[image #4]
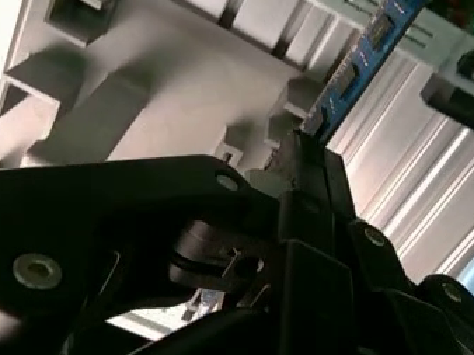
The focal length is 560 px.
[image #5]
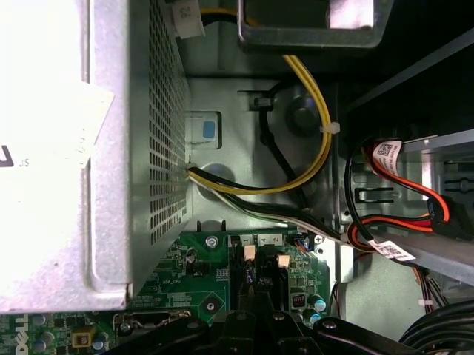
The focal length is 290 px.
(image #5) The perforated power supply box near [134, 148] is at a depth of 2.3 inches.
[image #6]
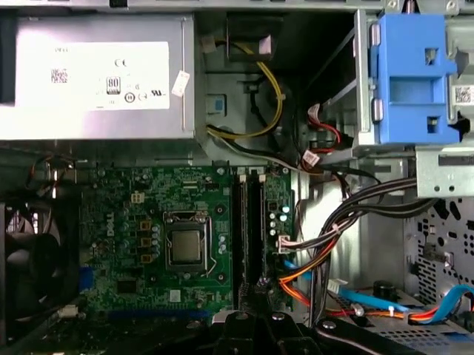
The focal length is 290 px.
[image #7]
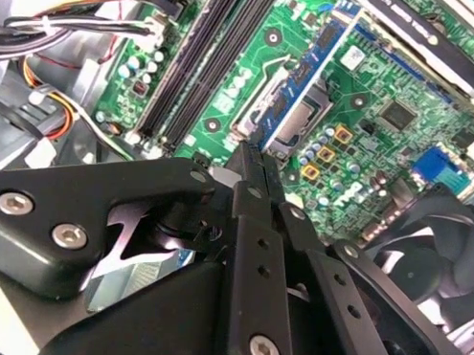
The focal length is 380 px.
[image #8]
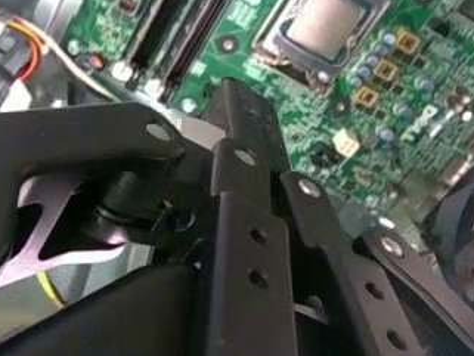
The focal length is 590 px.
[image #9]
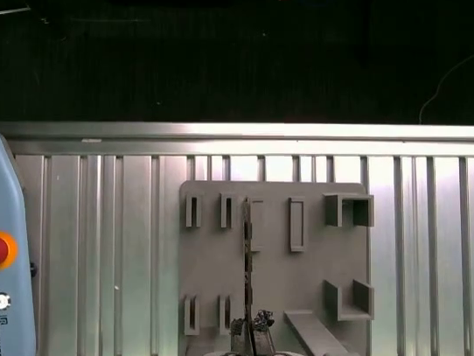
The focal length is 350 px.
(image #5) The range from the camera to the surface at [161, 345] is 3.4 inches.
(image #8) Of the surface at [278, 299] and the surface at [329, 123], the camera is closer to the surface at [278, 299].
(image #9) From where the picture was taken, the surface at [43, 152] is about 14.7 inches away.
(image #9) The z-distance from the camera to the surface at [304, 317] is 14.2 inches.
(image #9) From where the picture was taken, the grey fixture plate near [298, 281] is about 14.9 inches away.
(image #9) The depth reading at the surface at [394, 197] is 15.8 inches.
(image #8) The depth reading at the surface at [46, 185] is 3.7 inches.
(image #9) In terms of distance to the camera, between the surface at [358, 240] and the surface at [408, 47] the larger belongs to the surface at [408, 47].
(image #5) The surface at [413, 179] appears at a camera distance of 8.4 inches.
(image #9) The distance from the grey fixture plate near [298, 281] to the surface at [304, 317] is 1.5 inches.
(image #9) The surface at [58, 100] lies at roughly 44.7 inches from the camera.
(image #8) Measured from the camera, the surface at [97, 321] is 2.9 inches away.
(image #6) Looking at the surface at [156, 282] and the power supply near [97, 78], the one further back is the surface at [156, 282].
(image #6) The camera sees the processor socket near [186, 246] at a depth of 12.6 inches.
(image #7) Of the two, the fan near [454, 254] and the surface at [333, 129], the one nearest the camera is the fan near [454, 254].
